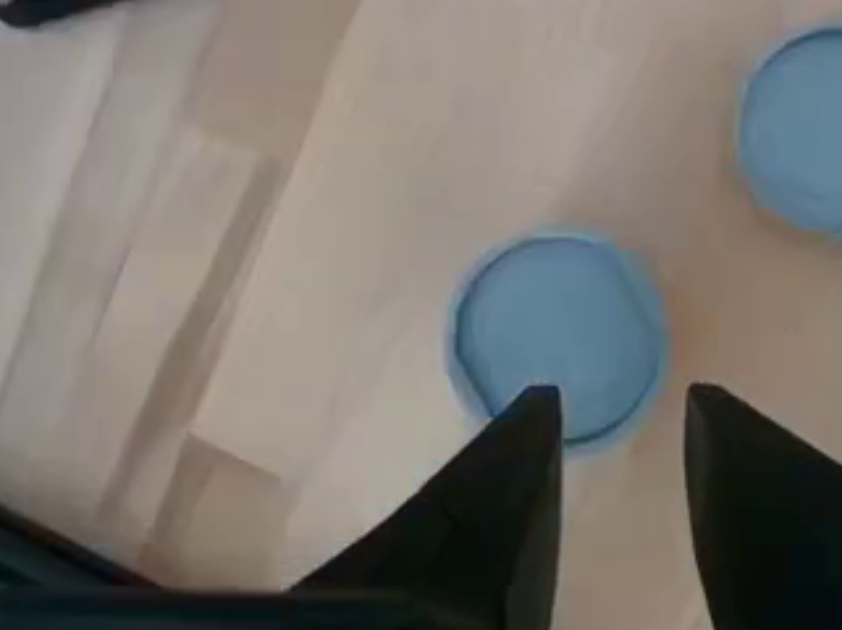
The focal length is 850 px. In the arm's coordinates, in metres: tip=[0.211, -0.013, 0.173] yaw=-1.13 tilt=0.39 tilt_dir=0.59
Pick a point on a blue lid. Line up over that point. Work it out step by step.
Blue lid: pixel (560, 329)
Where the gripper would land: (607, 352)
Error right in the image ≈ -0.014 m
Error up in the image ≈ 0.006 m
Image right, in the arm's axes = (cos(yaw), sin(yaw)) = (cos(-1.13), sin(-1.13)) = (0.427, -0.904)
Image up, in the arm's axes = (-sin(yaw), cos(yaw)) = (0.904, 0.427)
Move = error right · image right + error up · image up = -0.014 · (0.427, -0.904) + 0.006 · (0.904, 0.427) = (-0.001, 0.015) m
Goal = tip + move = (0.211, -0.013) + (-0.001, 0.015) = (0.210, 0.002) m
Length of the move = √((-0.001)² + 0.015²) = 0.015 m
Lined up to begin with (within 0.02 m)? 0.015 < 0.02, so yes
